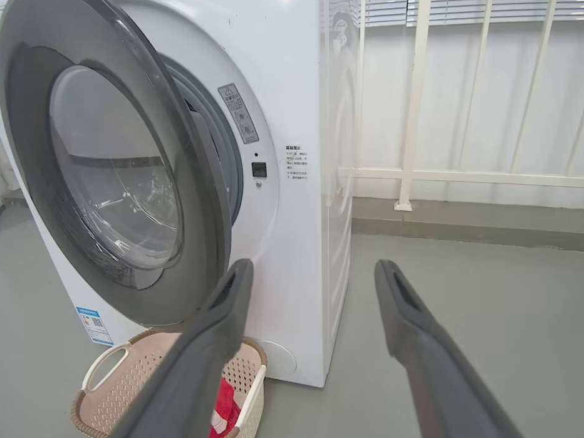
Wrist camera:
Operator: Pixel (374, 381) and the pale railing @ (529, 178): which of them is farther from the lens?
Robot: the pale railing @ (529, 178)
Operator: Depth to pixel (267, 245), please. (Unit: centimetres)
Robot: around 50.5 centimetres
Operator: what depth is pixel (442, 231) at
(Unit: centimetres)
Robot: around 124.3 centimetres
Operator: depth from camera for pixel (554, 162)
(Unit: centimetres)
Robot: around 118.9 centimetres
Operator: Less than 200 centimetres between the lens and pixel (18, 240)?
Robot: yes
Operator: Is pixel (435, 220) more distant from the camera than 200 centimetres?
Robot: no
